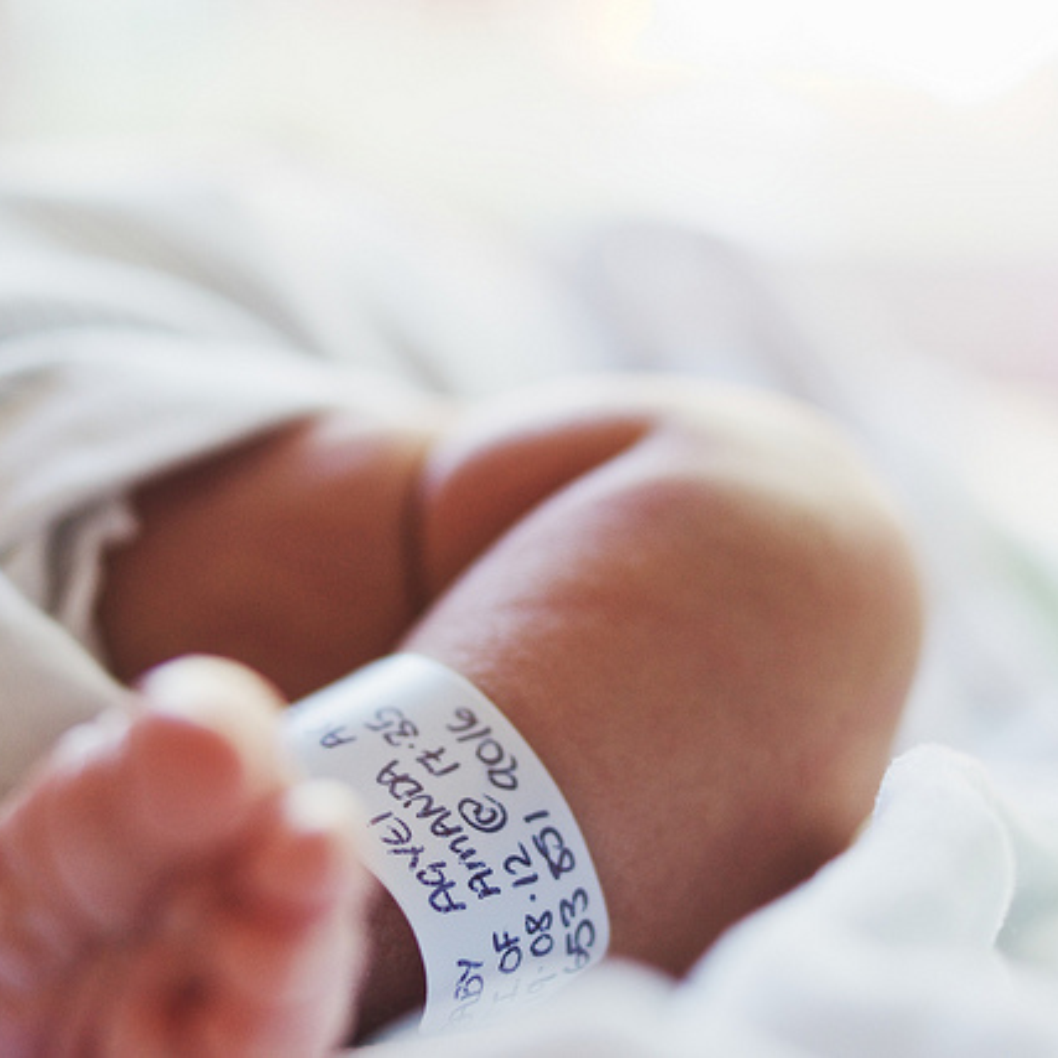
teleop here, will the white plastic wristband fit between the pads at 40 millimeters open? yes
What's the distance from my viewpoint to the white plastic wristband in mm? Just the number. 200
